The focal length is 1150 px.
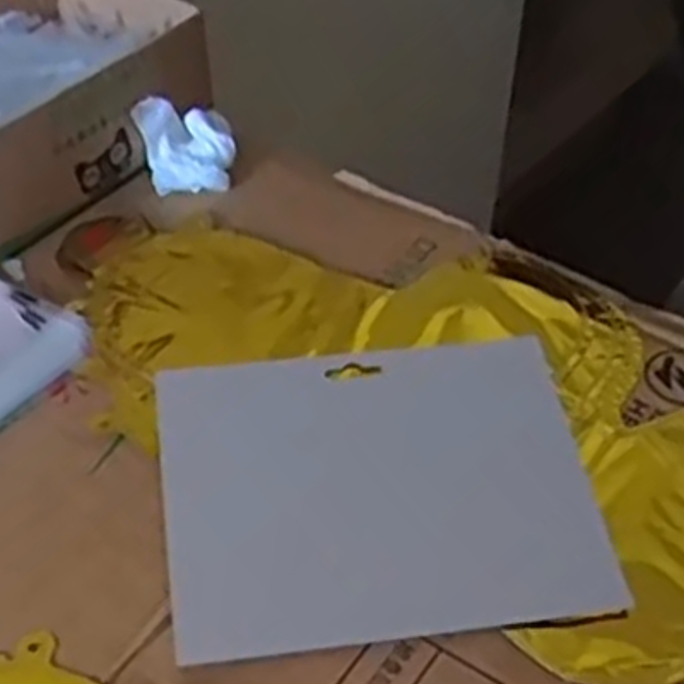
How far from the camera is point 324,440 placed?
0.539 m

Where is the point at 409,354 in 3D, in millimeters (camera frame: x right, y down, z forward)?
(34, 7, 574)

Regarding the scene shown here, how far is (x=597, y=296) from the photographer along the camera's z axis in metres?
0.631

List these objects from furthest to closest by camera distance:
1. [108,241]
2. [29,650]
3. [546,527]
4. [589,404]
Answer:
[108,241] → [589,404] → [546,527] → [29,650]

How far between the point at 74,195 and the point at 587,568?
1.161ft

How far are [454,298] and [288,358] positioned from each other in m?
0.091

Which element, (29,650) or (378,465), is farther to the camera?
(378,465)

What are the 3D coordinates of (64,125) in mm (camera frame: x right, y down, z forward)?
(-147, -112, 635)

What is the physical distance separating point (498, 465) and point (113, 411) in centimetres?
18.6

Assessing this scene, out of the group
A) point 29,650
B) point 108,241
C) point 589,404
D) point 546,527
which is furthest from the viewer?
point 108,241

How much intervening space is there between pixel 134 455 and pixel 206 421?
0.037 metres

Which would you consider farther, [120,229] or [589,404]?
[120,229]

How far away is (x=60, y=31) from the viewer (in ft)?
2.419

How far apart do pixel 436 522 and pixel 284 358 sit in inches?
4.98

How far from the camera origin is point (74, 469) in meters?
0.534

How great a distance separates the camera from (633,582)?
0.494 metres

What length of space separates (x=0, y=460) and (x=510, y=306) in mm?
270

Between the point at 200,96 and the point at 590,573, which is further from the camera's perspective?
the point at 200,96

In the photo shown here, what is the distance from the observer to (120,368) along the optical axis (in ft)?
1.902

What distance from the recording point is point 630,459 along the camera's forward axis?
0.544 meters

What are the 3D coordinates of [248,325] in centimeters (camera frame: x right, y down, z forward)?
(-4.8, -0.7, 60.8)

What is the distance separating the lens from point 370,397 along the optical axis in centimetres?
55.6

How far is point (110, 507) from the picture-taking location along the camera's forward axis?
514mm
